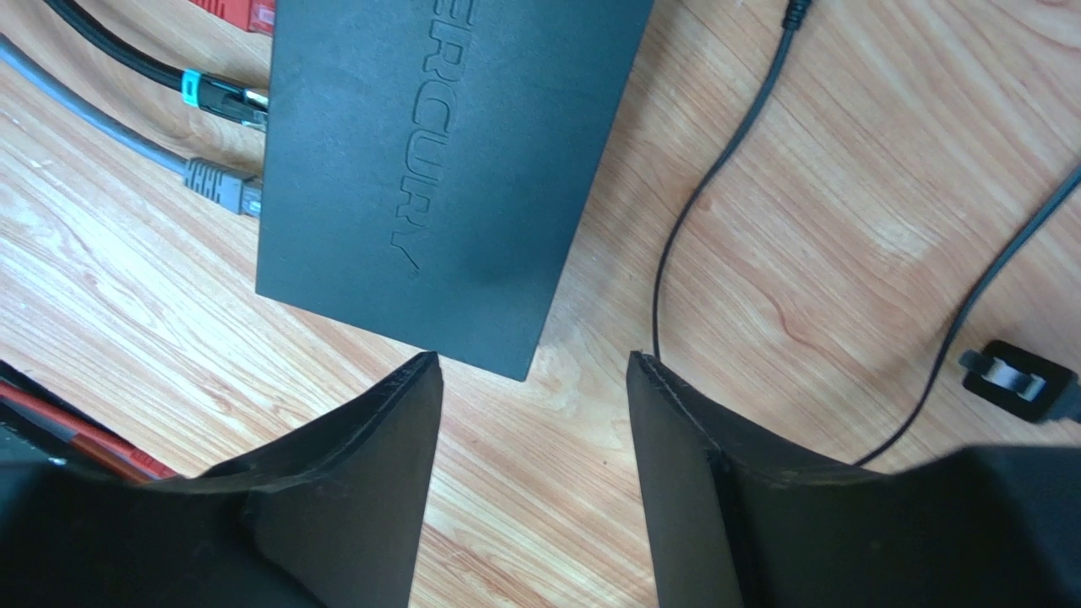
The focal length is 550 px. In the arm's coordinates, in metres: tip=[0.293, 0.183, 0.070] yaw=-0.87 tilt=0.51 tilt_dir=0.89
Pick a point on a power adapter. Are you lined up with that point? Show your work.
Power adapter: pixel (1015, 378)
Where the gripper would land: (542, 320)
Gap right in the image ≈ 0.151 m
Gap up in the image ≈ -0.016 m
Image right, in the arm's axes = (cos(yaw), sin(yaw)) = (cos(-0.87), sin(-0.87)) = (0.645, -0.764)
Image up, in the arm's axes = (-sin(yaw), cos(yaw)) = (0.764, 0.645)
Move = gap right × image right + gap up × image up = 0.151 × (0.645, -0.764) + (-0.016) × (0.764, 0.645) = (0.085, -0.126) m
Target = tip + move = (0.293, 0.183) + (0.085, -0.126) = (0.378, 0.057) m
Length of the move = √(0.085² + (-0.126)²) = 0.152 m
Lined up (within 0.02 m)? 0.152 ≥ 0.02, so no
